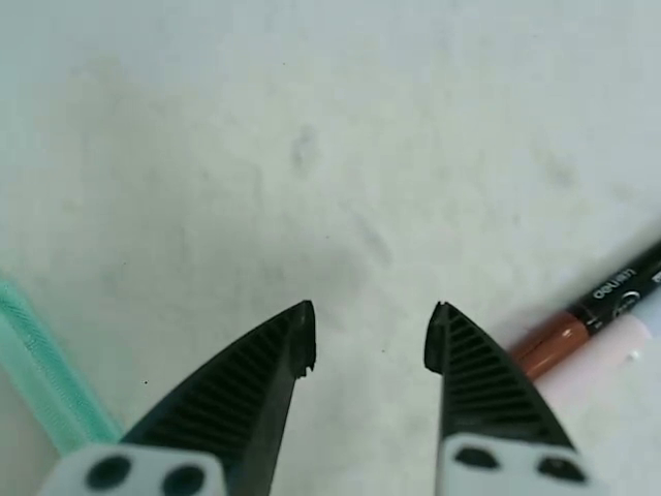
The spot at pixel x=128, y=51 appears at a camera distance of 191 mm.
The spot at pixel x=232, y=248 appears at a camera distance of 182 mm.
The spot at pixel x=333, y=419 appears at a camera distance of 174 mm.
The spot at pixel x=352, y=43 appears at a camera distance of 181 mm.
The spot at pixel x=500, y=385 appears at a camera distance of 96 mm.
